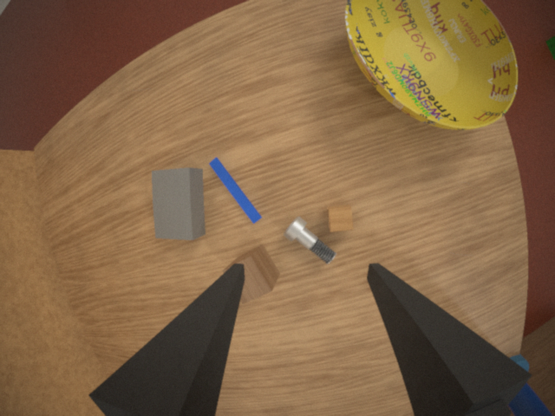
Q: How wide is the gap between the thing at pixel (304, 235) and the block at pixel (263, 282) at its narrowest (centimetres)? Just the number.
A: 2.8
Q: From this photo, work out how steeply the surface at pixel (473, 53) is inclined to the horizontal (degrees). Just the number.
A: 36
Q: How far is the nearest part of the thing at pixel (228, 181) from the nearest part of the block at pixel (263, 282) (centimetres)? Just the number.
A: 2.4
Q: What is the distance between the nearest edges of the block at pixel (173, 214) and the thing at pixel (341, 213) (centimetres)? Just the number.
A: 13.7
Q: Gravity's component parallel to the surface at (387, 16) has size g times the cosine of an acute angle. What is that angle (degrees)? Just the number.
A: 56
